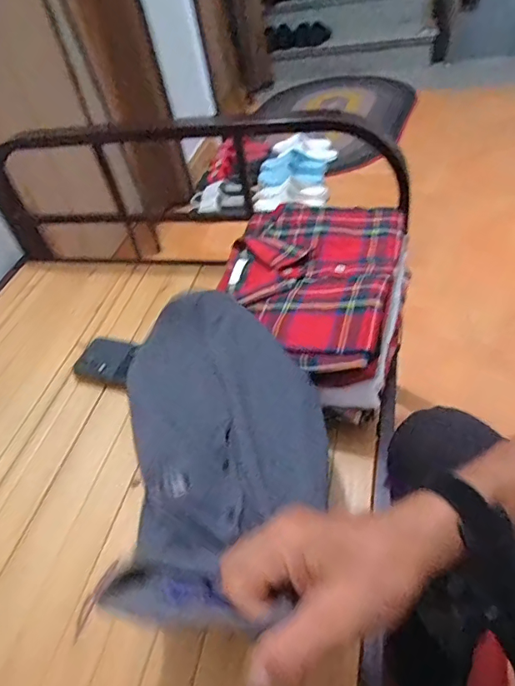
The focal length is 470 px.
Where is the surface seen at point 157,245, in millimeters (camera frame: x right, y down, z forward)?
(-345, -339, 1618)

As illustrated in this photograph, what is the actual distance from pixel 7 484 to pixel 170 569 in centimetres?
36.6

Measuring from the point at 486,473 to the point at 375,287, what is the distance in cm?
29.3

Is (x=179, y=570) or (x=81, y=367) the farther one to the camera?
(x=81, y=367)

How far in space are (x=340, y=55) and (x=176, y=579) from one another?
108.26 inches

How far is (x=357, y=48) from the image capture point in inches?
96.04

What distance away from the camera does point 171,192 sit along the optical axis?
159.5 cm

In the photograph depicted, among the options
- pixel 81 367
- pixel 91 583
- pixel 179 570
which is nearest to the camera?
pixel 179 570

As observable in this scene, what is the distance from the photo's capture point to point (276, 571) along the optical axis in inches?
10.64

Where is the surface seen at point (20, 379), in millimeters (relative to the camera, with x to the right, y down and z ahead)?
(-395, 60, 779)

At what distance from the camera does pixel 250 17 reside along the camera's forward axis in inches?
90.65

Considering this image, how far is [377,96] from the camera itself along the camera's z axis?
7.755 feet

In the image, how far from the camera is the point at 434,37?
2350 millimetres

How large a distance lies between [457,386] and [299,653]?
870mm

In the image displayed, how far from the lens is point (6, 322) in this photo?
33.12 inches

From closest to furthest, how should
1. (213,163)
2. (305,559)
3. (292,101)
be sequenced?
(305,559) → (213,163) → (292,101)

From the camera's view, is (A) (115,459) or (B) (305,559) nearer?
(B) (305,559)

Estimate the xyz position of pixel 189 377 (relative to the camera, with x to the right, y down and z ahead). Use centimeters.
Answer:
(-7.7, 3.9, 53.3)

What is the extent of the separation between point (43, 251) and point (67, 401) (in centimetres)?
47.6

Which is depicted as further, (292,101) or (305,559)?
(292,101)

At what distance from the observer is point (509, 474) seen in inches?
11.77

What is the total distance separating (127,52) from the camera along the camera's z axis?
1.361 meters

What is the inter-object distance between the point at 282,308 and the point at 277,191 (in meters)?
1.122
